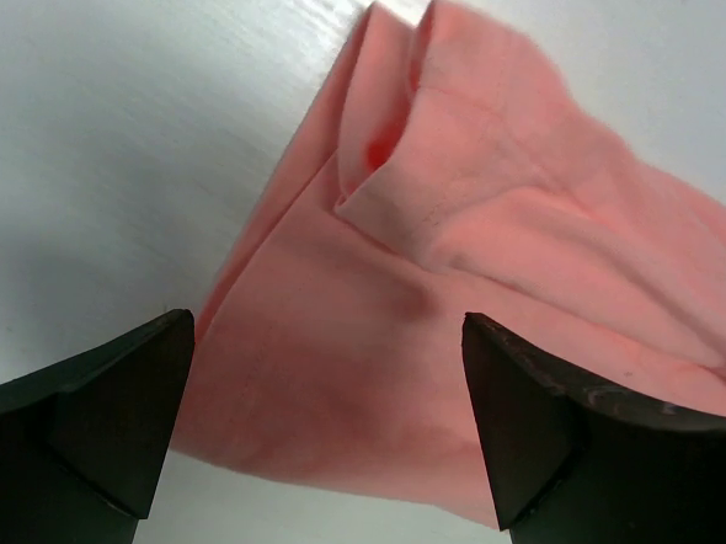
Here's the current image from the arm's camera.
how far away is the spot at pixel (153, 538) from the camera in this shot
20.1 centimeters.
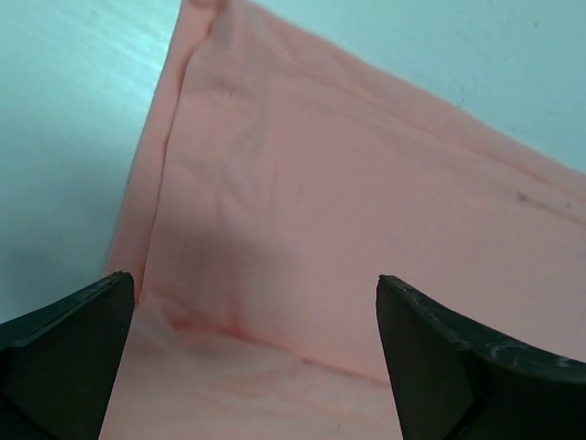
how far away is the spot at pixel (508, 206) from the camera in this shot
29.1 centimeters.
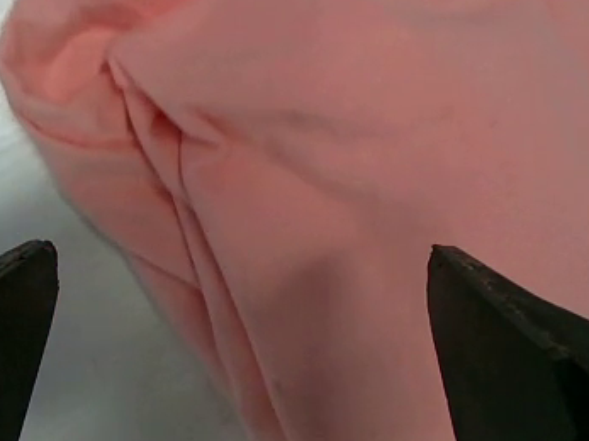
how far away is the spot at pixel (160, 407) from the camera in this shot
24.0 centimeters.
